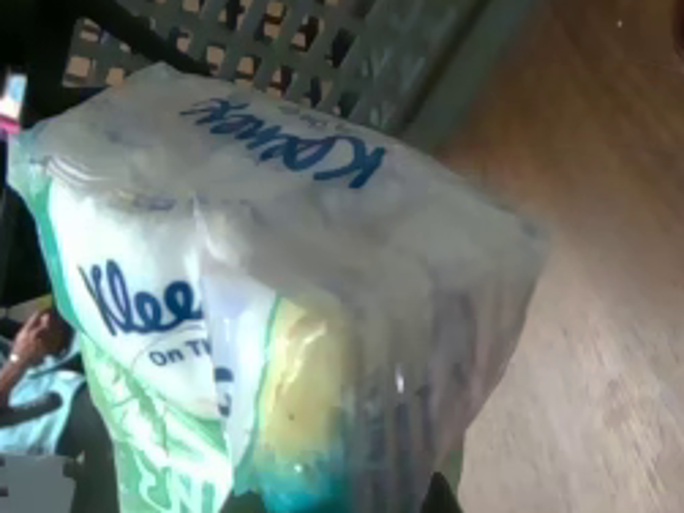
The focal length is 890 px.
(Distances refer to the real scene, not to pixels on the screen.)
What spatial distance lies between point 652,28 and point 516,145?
111mm

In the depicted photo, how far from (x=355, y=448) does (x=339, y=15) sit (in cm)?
45.9

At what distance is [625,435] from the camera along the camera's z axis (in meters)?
0.360

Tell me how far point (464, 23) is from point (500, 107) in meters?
0.056

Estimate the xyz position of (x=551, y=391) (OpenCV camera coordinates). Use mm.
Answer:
(96, 61, 410)

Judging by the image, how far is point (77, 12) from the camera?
0.318 m

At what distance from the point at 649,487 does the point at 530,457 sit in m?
0.078

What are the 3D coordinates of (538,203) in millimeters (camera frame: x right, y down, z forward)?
(104, -29, 470)

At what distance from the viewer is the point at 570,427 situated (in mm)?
391

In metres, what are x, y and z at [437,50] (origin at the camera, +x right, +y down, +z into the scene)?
(0.059, -0.128, 0.540)

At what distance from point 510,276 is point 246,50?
445 millimetres

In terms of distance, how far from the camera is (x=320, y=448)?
76 millimetres

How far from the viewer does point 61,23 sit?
1.015 ft

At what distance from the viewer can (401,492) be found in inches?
3.18

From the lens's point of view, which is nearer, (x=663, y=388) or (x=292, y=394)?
(x=292, y=394)

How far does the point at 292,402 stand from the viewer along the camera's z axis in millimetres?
76

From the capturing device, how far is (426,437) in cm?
8.3

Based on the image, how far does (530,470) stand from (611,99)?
0.598 ft

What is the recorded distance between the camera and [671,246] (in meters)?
0.366
